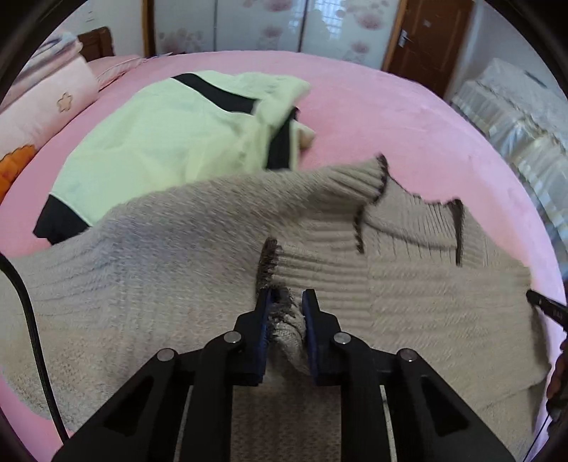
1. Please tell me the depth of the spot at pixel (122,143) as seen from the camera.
Maybe 167 mm.
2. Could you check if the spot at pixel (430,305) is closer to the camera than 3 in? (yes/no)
No.
